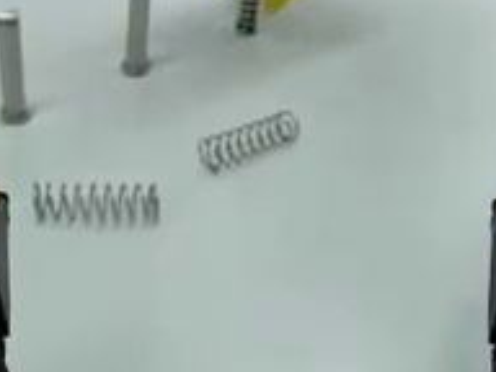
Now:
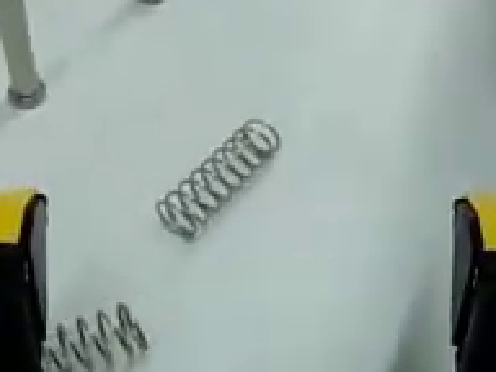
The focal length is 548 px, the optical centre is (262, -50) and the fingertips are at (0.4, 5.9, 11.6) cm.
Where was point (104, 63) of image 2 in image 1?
[197, 61]
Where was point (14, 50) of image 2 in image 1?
[134, 36]
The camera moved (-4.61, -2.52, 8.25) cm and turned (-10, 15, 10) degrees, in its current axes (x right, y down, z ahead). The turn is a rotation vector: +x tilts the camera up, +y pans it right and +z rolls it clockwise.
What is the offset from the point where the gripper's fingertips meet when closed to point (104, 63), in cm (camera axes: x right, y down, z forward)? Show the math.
In image 1: (197, 61)
Lens distortion: small
Without the rotation = (197, 61) rotated by (10, -15, -10) degrees = (60, -9)
Disparity in y = -9 - 63 = -72 px
Pixels from centre = -9 - (-50) = 41 px
Depth = (focal length * move down - pixels from centre * move ahead) / disparity = (548 * (-2.52) - 41 * 8.25) / (-72) = (-1380.96 - 338.25) / (-72) = -1719.21 / (-72) = 23.9 cm
Right of the camera ≈ -7.2 cm
Down from the camera ≈ 5.1 cm
From the fingertips = (right, down, depth) - fingertips = (-7.2, 5.1, 23.9) - (0.4, 5.9, 11.6) = (-7.6, -0.8, 12.3) cm
Is that point where the fingertips would close? no
